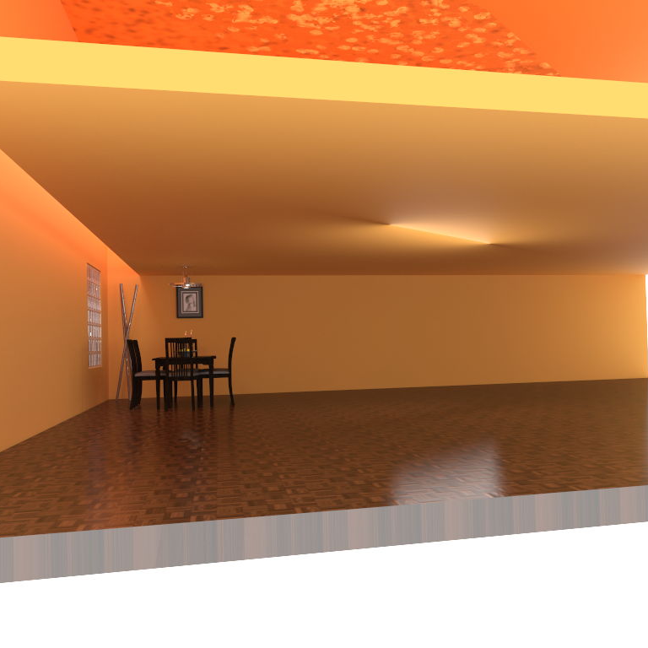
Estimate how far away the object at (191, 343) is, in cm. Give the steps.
Edges: (191, 329), (192, 356)
True size: about 32.0 cm
Apparent size = sqrt((192 - 191)^2 + (356 - 329)^2) = 27 px
Focal length: about 750 px
Depth = focal length * true size / apparent size = 750 * 32.0 / 27 = 888.9 cm
